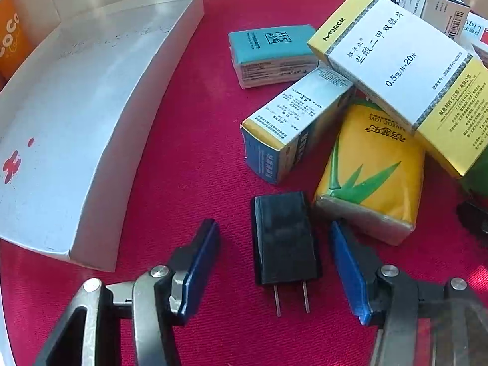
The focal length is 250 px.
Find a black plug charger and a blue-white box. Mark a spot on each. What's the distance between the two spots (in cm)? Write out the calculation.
Black plug charger: pixel (283, 236), depth ≈ 10.3 cm
Blue-white box: pixel (297, 120), depth ≈ 11.8 cm
Offset in the image plane ≈ 5.3 cm
Depth offset = 11.8 - 10.3 = 1.5 cm
Straight-line distance = √(offset in the image plane² + depth offset²) = √(5.3² + 1.5²) = 5.5 cm
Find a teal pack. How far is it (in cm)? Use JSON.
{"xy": [273, 52], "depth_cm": 16.5}
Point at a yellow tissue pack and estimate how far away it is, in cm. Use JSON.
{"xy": [373, 176], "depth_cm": 11.0}
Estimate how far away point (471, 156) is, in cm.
8.9
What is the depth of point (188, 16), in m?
0.202
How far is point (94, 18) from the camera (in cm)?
23.3
